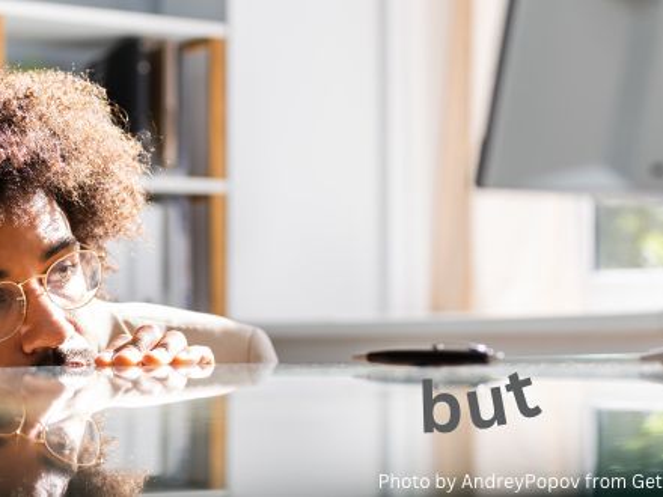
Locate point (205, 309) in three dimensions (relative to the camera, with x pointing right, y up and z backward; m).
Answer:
(-0.29, -0.14, -3.01)

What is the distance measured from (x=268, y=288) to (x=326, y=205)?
0.27 m

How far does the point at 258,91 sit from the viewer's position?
10.7 ft

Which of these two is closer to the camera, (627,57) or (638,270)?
(627,57)

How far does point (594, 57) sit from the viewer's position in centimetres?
108

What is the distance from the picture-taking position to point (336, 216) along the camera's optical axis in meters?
3.38

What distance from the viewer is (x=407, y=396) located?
0.39 metres

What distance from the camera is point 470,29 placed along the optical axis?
339cm

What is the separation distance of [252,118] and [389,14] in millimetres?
493

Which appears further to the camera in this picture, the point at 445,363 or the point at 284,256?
the point at 284,256

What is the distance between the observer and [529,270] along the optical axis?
127 inches

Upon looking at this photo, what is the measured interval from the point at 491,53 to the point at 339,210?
554 mm

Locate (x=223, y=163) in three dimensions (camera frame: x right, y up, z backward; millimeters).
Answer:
(-256, 202, -3076)

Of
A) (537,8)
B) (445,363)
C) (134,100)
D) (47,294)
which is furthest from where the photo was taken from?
(134,100)

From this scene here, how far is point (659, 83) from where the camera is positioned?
42.3 inches

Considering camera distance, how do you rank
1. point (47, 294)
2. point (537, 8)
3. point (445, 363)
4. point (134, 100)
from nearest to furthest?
point (445, 363) → point (537, 8) → point (47, 294) → point (134, 100)

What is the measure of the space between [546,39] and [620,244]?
235cm

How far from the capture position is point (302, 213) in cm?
333

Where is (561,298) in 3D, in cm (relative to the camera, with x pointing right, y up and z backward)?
(56, -12, -321)

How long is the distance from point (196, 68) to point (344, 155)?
50cm

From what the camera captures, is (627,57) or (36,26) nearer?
(627,57)

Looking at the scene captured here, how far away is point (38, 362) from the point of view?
1202 mm

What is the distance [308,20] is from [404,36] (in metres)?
0.27
